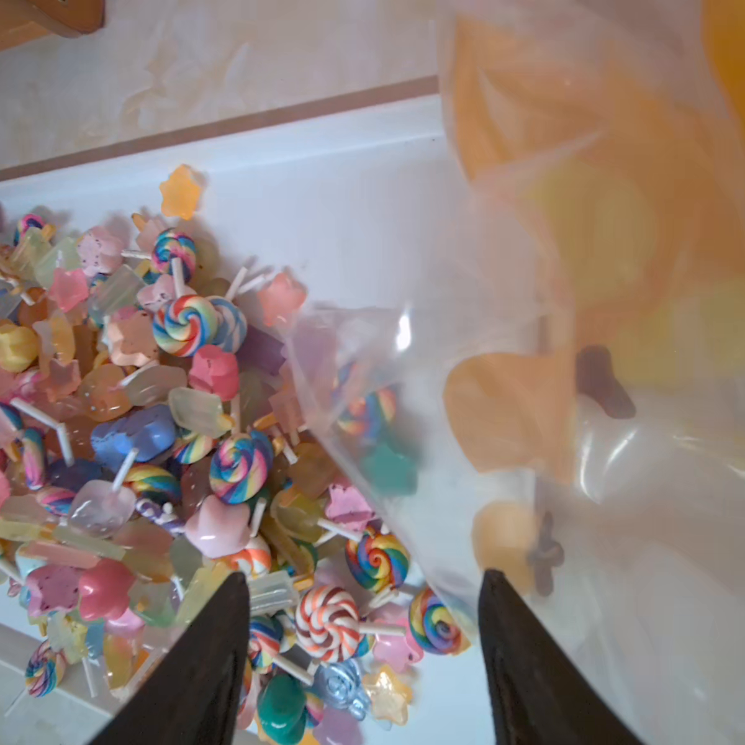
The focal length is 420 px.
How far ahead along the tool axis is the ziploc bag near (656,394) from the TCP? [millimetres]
49 mm
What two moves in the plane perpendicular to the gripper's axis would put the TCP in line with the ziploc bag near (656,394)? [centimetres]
right 9.0 cm; up 2.2 cm
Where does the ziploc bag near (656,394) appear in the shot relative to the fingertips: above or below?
above
